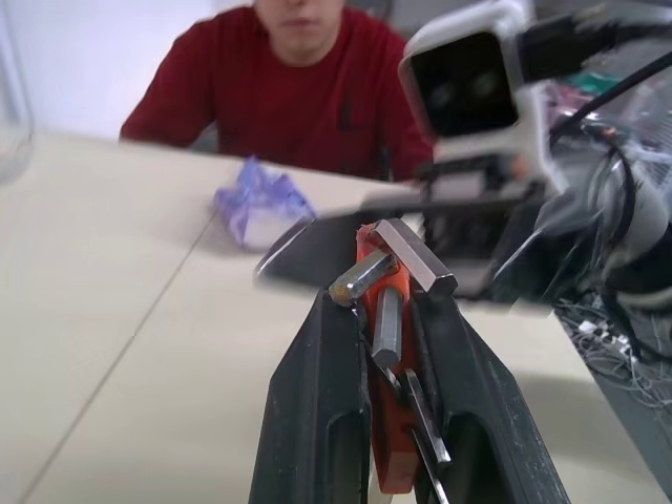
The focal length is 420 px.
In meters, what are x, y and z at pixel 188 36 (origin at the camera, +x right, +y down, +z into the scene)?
(-0.265, -0.392, 0.736)

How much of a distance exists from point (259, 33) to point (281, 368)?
2.581ft

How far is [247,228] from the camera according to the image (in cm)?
42.1

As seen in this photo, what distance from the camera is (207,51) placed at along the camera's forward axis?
2.421ft

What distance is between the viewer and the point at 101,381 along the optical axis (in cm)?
28.3

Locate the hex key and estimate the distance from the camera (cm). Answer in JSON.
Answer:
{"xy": [411, 258], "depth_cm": 8.4}

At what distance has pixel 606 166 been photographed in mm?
224

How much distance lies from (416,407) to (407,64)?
136 millimetres

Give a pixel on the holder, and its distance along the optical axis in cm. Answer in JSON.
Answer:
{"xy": [387, 462], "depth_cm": 6.6}

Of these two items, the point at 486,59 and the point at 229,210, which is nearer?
the point at 486,59

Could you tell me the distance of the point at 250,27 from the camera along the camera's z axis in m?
0.727

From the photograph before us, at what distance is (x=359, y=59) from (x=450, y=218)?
0.684 metres

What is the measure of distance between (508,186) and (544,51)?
4.8cm

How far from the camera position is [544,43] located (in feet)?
0.465

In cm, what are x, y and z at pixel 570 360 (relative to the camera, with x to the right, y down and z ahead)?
(21.3, 9.7, 37.2)

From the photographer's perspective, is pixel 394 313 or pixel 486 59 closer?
pixel 394 313

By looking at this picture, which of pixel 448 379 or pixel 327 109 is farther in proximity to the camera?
pixel 327 109

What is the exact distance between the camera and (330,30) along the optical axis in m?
0.690

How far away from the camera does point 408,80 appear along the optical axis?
16.2cm
